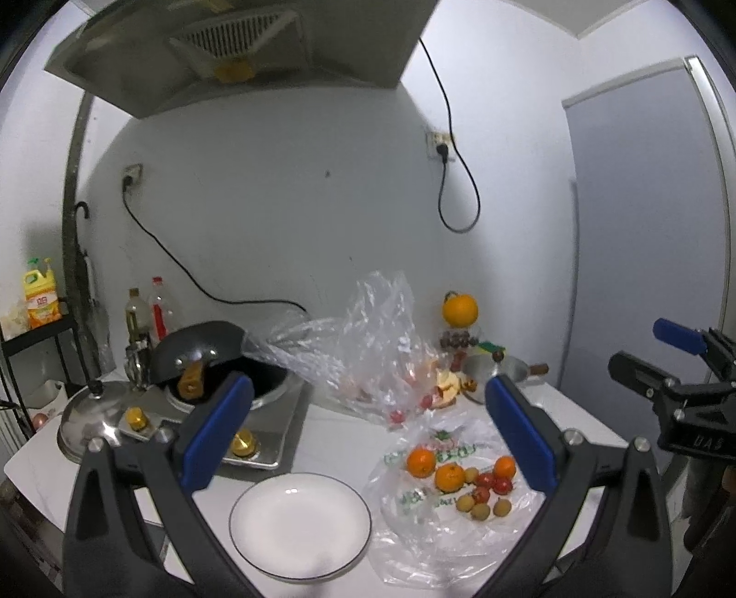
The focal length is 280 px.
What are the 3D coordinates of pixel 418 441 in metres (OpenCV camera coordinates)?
(0.087, 0.239, 0.418)

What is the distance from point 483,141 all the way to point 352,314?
69.5 centimetres

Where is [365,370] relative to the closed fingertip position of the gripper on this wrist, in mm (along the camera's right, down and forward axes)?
(0, 100, 374)

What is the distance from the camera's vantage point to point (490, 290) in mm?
834

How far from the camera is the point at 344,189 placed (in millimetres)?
733

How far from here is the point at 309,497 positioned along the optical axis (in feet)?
1.041

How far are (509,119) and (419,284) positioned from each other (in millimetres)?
671

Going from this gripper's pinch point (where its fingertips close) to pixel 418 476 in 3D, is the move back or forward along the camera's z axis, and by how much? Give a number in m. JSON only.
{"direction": "forward", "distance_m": 0.226}

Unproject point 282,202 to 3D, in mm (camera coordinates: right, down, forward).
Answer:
(-228, -260, 720)

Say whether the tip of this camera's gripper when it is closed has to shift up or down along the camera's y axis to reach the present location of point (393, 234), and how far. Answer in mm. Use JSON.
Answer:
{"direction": "up", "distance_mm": 209}

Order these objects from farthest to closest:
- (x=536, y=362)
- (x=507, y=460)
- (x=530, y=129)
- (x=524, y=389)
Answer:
(x=536, y=362) > (x=530, y=129) > (x=524, y=389) > (x=507, y=460)

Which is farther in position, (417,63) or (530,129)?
(530,129)

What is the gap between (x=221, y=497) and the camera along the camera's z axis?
29.7 centimetres

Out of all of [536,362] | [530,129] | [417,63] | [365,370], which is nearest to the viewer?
[365,370]

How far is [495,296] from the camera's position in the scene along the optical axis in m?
0.839

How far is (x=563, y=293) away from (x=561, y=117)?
28.46 inches

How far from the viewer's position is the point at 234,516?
0.245m

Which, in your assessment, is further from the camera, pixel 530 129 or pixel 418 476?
pixel 530 129

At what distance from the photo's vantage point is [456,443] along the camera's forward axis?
1.355ft

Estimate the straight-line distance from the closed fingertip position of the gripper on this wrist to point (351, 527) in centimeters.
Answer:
28.7

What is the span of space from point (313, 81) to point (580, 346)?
1.096 meters

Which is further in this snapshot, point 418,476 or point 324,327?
point 324,327

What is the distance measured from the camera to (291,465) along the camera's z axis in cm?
39.1

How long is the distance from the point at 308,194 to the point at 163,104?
0.636 meters

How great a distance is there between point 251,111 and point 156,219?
0.439 m

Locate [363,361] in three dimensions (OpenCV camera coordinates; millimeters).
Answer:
(-4, 115, 495)

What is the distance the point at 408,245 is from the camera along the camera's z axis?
30.70 inches
